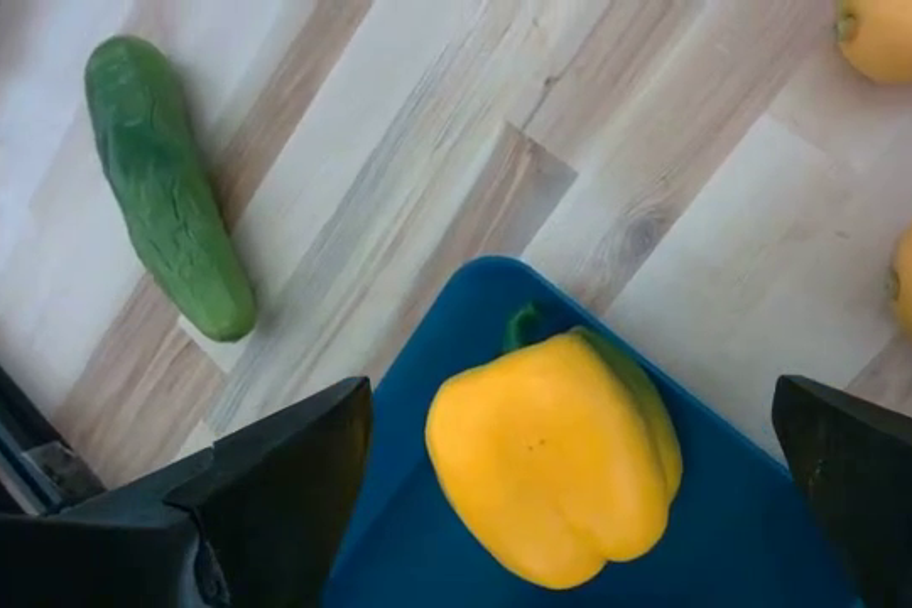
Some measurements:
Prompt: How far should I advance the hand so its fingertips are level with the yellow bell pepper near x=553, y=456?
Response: Roughly 4.0 cm.

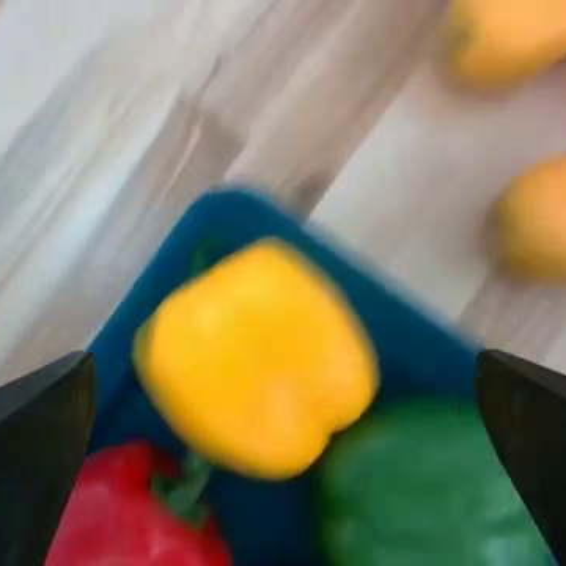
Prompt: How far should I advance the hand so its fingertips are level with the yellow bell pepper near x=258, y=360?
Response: Roughly 5.0 cm.

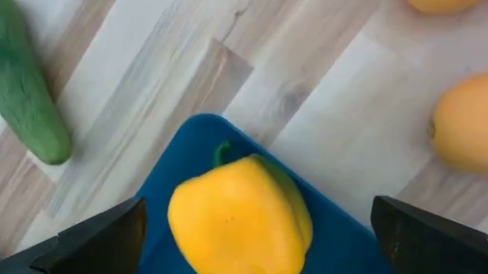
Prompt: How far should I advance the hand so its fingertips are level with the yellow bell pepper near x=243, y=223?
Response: Roughly 4.1 cm.

